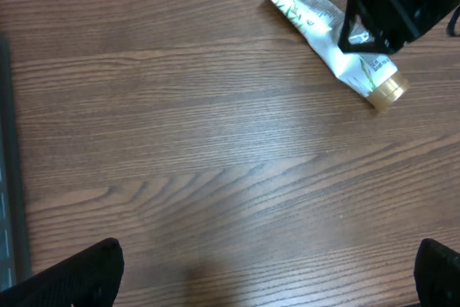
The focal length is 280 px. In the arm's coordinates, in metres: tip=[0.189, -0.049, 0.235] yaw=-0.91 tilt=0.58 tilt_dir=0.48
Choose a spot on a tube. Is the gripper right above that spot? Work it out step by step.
Tube: pixel (367, 71)
Going straight down, the gripper lands at: (238, 206)
Offset right in the image ≈ 0.152 m
Offset up in the image ≈ 0.167 m
Image right, in the arm's axes = (cos(yaw), sin(yaw)) = (cos(-0.91), sin(-0.91)) = (0.614, -0.790)
Image up, in the arm's axes = (-sin(yaw), cos(yaw)) = (0.790, 0.614)
Move = offset right · image right + offset up · image up = 0.152 · (0.614, -0.790) + 0.167 · (0.790, 0.614) = (0.225, -0.018) m
Target = tip + move = (0.189, -0.049) + (0.225, -0.018) = (0.414, -0.067) m
Distance to move = √(0.225² + (-0.018)²) = 0.226 m
Lined up (within 0.02 m)? 0.226 ≥ 0.02, so no
